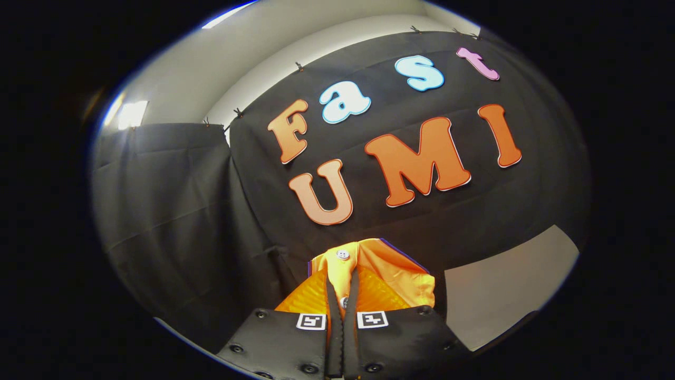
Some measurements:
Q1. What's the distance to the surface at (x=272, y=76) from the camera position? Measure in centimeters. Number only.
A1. 97.3

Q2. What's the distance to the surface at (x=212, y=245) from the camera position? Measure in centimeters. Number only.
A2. 66.1

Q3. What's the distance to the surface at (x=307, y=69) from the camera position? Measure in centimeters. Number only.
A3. 79.9

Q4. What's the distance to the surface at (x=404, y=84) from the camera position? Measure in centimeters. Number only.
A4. 59.6

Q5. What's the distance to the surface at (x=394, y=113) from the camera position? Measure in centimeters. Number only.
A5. 63.7

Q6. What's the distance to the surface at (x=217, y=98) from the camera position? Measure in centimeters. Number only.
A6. 145.9

